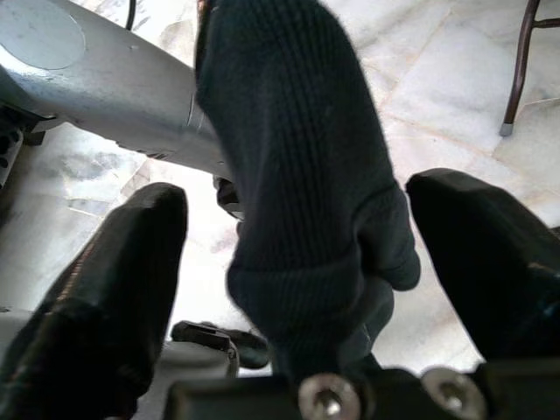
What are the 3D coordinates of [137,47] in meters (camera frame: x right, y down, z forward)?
(-0.102, -0.113, 0.253)

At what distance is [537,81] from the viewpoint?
80.5cm

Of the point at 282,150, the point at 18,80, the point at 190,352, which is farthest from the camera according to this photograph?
the point at 190,352

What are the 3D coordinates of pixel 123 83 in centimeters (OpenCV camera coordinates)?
(-10.7, -8.4, 24.3)

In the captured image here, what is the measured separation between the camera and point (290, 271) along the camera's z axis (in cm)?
6.3

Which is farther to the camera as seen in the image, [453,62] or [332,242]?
[453,62]

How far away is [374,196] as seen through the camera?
0.249 ft

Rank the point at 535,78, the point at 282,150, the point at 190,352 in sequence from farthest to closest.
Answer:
the point at 535,78 → the point at 190,352 → the point at 282,150

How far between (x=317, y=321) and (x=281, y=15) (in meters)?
0.055

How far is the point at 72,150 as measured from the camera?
101.2cm

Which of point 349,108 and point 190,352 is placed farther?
point 190,352

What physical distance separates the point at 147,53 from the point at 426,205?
0.238 meters

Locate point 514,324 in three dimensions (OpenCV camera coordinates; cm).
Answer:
(4.2, 2.1, 6.2)

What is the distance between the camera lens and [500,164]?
0.768 meters

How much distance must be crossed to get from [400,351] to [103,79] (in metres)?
0.674

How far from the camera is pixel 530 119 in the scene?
78.3 centimetres

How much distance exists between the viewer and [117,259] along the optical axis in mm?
63

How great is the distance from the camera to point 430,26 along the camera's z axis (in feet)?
2.994

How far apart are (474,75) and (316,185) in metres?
0.962

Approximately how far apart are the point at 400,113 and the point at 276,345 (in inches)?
34.51

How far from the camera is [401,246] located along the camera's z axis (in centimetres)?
9.5

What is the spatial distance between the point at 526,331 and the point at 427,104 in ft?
2.913

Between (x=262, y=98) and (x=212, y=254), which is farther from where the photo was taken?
(x=212, y=254)
